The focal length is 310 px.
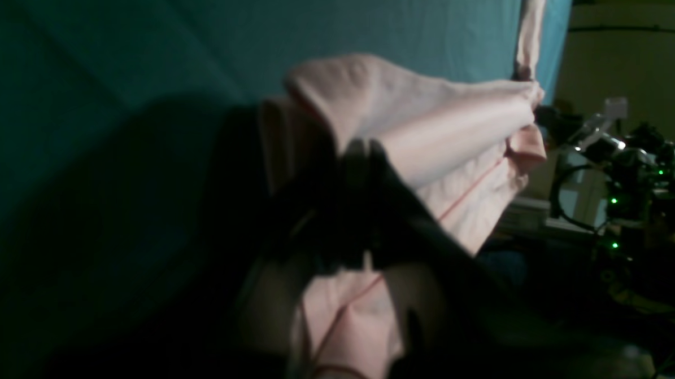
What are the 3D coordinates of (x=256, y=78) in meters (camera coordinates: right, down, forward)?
(-0.029, -0.040, 0.110)

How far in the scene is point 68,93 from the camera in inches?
2.90

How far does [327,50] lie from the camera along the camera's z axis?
0.436ft

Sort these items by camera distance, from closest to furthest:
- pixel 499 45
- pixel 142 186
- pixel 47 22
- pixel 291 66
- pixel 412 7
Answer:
1. pixel 47 22
2. pixel 142 186
3. pixel 291 66
4. pixel 412 7
5. pixel 499 45

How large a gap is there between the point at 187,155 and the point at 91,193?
0.03 metres

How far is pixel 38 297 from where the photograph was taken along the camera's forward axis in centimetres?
7.8

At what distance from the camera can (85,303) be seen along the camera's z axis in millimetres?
86

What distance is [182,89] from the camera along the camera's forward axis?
9.3cm

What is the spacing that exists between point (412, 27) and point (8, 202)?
0.19 meters

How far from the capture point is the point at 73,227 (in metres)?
0.08

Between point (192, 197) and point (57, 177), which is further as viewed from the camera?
point (192, 197)

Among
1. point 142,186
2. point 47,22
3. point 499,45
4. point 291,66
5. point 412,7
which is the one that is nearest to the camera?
point 47,22

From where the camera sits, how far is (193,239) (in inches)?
4.17

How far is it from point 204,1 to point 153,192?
0.06 metres

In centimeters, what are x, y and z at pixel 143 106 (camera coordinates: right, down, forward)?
(-5.3, -2.3, 8.6)

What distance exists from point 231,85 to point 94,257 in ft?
0.21

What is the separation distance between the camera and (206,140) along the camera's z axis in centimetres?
10.2

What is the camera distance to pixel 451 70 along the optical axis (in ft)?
0.79

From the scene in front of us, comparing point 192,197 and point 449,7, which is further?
point 449,7

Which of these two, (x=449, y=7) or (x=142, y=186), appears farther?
(x=449, y=7)

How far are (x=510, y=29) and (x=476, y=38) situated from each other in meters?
0.12

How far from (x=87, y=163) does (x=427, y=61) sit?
0.639 ft

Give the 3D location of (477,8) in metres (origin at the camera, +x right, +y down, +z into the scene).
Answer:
(0.119, -0.154, 0.253)
